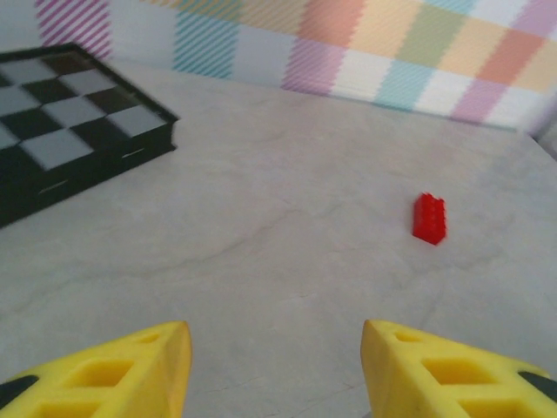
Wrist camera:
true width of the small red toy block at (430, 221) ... 0.035 m
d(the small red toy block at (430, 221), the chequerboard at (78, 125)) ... 0.381 m
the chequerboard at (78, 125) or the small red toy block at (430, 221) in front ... the chequerboard
